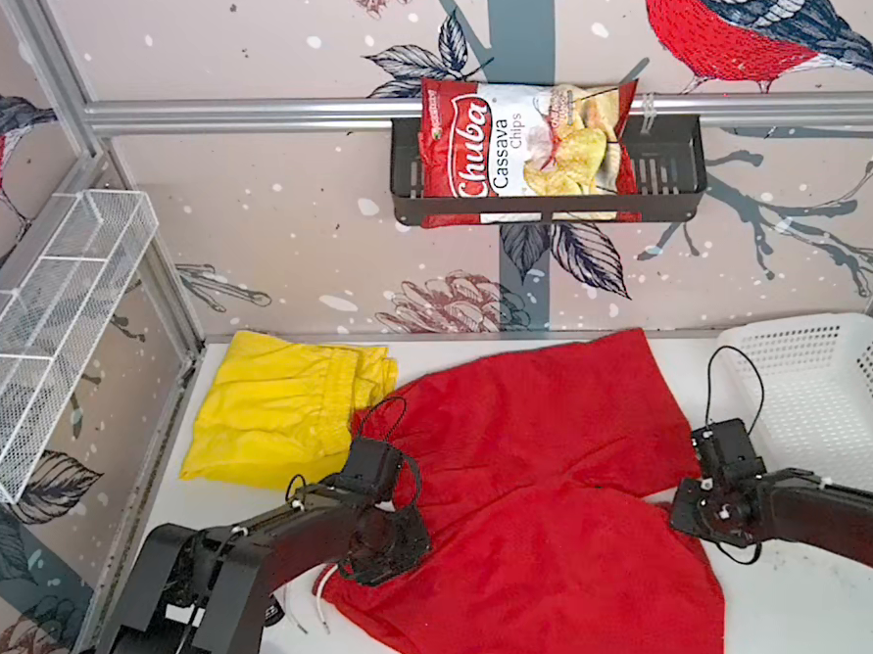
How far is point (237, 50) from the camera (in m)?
0.920
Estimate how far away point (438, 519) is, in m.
0.989
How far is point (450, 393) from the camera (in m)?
1.140
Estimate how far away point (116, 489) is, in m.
1.083
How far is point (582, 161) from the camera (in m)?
0.911
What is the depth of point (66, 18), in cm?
87.1
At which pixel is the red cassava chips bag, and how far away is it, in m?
(497, 151), 0.914 m
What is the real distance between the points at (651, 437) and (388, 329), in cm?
50.5
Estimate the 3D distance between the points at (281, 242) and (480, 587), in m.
0.634
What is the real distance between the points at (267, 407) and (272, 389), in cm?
5.2
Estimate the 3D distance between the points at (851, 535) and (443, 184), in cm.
62.7
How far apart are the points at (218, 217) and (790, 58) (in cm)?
86.1
